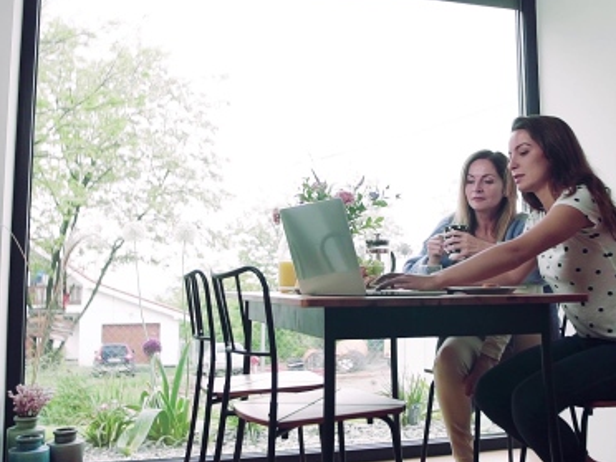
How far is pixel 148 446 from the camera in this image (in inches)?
122

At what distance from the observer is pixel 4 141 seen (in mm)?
2838

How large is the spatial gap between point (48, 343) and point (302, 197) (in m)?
1.33

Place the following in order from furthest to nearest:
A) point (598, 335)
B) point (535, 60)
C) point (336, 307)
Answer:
point (535, 60)
point (598, 335)
point (336, 307)

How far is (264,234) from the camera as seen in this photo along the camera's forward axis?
3330 mm

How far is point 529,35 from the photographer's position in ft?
12.2

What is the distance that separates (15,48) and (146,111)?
0.57 meters

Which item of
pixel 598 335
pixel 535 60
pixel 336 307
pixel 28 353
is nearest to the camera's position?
pixel 336 307

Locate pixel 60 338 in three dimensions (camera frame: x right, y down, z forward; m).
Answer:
(-1.02, 0.44, 3.08)

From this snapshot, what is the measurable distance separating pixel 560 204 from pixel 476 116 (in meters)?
1.86

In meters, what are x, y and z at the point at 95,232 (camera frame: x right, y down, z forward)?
(-0.90, 0.01, 3.15)

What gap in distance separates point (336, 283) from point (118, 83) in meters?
1.91

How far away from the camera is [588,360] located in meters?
1.87

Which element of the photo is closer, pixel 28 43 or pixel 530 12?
pixel 28 43

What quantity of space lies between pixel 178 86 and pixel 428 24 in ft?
4.43

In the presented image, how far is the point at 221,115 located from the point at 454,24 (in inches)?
53.6

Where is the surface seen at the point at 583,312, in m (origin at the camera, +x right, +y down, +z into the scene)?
(0.77, 0.23, 1.99)

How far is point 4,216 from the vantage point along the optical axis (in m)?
2.86

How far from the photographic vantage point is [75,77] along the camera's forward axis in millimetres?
3187

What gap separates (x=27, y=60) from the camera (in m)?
3.10

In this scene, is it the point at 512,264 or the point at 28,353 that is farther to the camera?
the point at 28,353

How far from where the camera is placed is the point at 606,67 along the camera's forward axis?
315 centimetres
